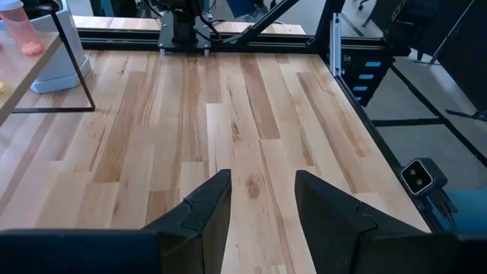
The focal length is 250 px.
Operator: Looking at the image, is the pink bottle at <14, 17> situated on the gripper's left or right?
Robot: Left.
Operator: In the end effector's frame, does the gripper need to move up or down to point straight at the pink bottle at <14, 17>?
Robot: Up.
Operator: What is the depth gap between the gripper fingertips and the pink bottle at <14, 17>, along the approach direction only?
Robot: 21.0 cm.
